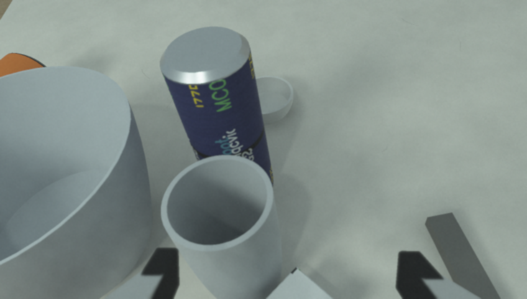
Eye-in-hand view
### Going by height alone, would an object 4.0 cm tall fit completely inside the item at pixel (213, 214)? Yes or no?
yes

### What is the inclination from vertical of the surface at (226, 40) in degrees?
90°

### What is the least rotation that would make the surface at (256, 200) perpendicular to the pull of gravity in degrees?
89°

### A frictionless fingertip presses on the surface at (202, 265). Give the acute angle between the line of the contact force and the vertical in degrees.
90°

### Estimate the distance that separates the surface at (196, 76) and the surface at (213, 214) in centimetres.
9.8 cm

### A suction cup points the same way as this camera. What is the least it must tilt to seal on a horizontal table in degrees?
42°

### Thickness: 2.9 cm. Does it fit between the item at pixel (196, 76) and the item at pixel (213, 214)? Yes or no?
no

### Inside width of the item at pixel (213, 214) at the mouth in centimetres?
5.4 cm

